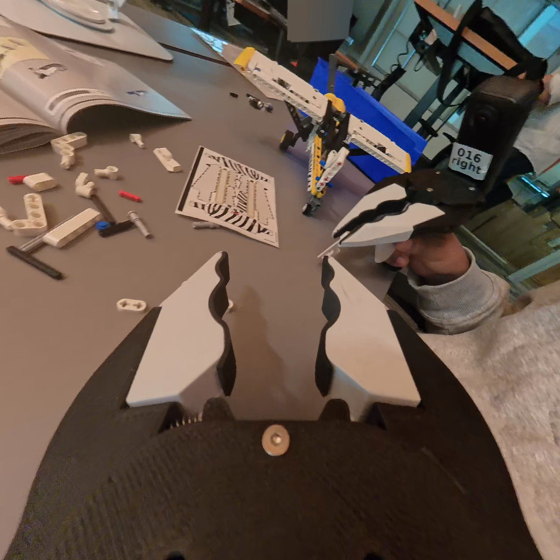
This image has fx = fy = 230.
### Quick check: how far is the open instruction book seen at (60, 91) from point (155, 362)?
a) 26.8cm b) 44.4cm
a)

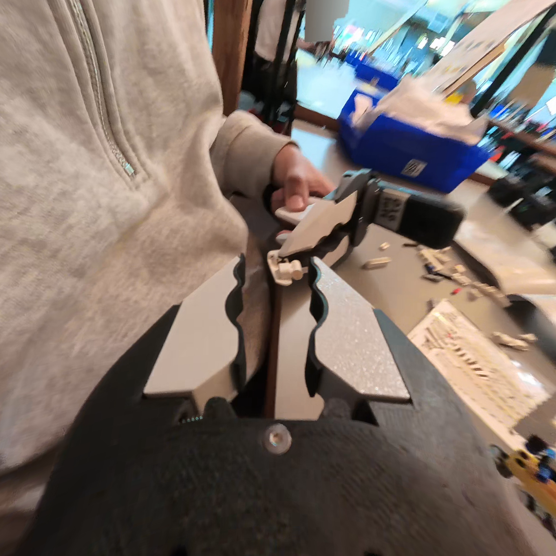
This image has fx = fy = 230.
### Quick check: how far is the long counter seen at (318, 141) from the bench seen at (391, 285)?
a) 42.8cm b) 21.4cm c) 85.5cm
a)

